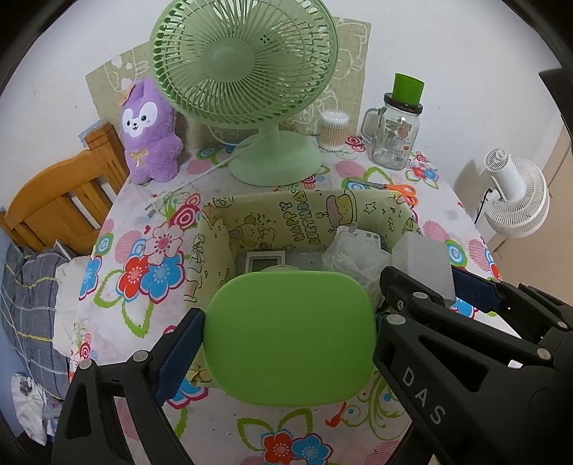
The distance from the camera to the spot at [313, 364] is 9.7 cm.
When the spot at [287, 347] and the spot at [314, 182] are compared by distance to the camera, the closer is the spot at [287, 347].
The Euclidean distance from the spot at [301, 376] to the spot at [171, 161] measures 41.8 cm.
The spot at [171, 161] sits 35.4 cm from the camera.
